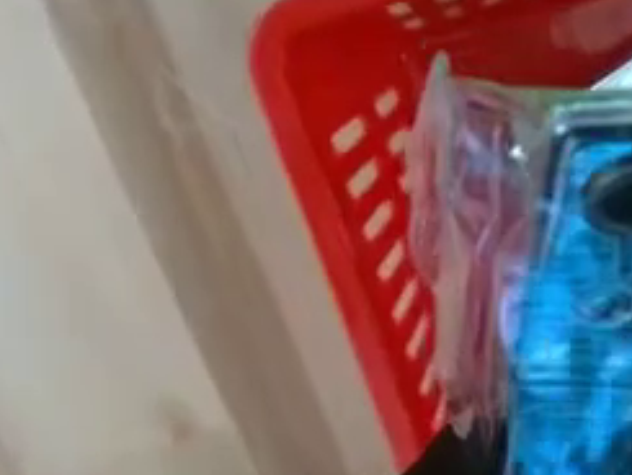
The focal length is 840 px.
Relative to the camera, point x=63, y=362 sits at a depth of 198 mm.
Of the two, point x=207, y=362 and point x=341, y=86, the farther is point x=207, y=362.
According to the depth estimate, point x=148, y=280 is 189 mm from the camera.
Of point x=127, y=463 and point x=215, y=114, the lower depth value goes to point x=215, y=114.
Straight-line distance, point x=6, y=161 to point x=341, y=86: 86 mm.
